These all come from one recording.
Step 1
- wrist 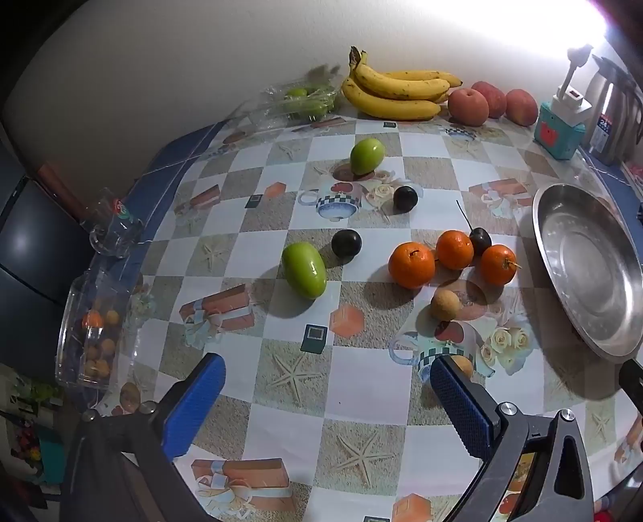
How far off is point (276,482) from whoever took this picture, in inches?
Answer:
6.1
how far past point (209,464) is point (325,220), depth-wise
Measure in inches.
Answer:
3.9
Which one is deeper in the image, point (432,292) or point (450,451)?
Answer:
point (432,292)
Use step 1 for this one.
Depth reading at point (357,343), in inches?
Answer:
7.9
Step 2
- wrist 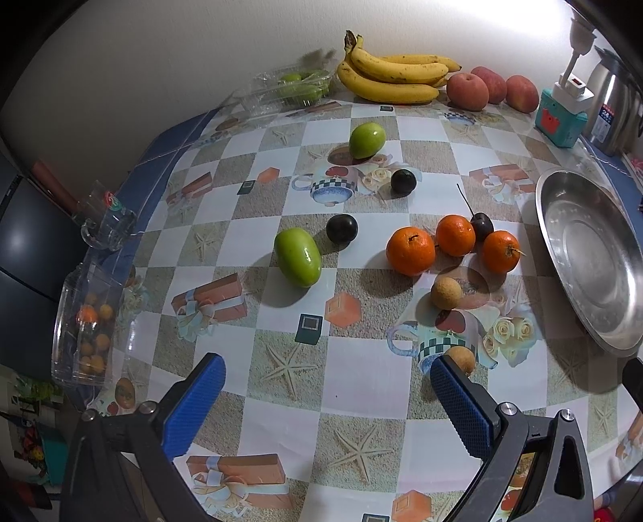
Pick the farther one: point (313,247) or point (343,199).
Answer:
point (343,199)
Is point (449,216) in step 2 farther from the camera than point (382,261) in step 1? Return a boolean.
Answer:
false
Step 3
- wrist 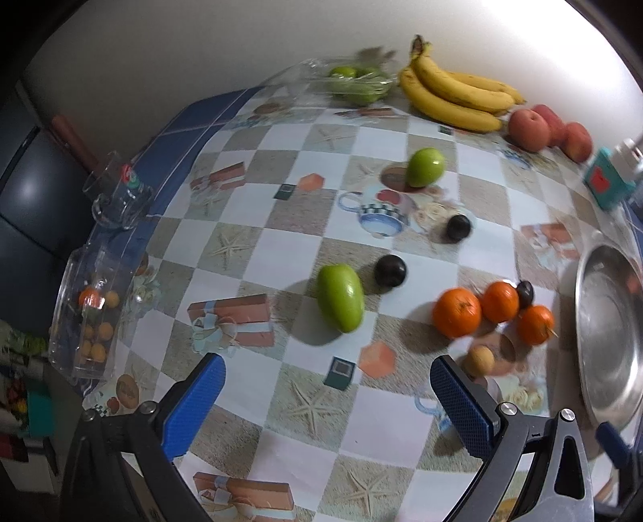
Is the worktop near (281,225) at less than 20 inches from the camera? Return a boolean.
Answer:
true
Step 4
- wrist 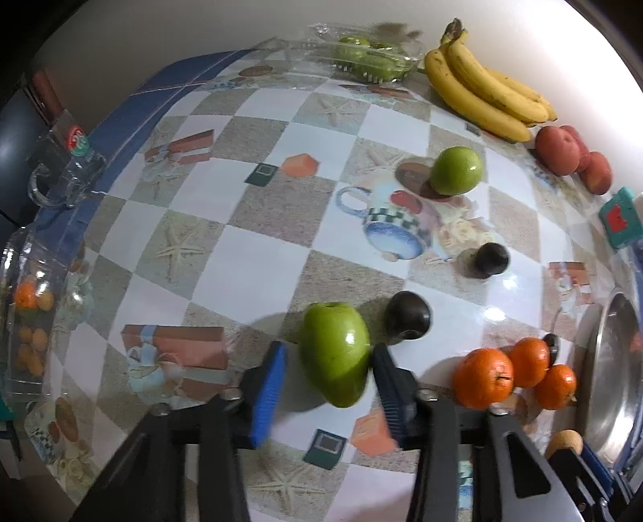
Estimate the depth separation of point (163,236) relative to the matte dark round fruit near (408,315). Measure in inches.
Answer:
1.5
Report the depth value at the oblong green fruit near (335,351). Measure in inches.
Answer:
4.4
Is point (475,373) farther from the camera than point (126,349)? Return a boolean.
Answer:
false
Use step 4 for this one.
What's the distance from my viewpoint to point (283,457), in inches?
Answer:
4.8
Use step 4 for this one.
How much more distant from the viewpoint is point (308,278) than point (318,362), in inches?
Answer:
1.8
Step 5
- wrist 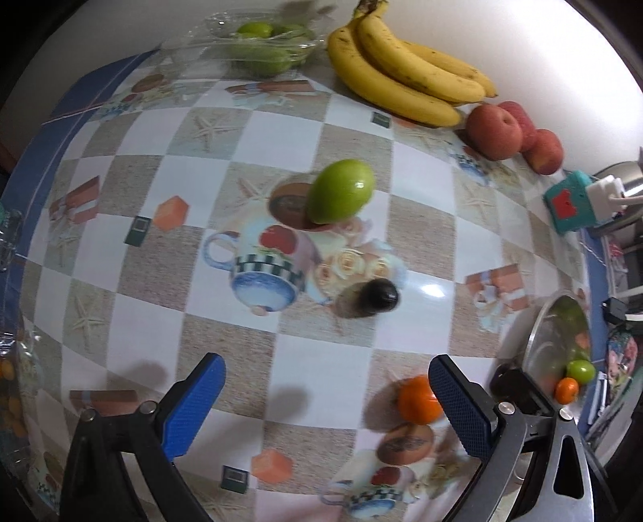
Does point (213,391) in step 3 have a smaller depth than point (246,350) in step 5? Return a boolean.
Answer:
true
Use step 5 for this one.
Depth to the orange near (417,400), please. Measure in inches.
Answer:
5.5
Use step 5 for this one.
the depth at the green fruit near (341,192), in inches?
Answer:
5.9
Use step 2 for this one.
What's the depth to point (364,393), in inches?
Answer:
6.9
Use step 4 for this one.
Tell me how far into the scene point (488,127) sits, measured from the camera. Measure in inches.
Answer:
8.2
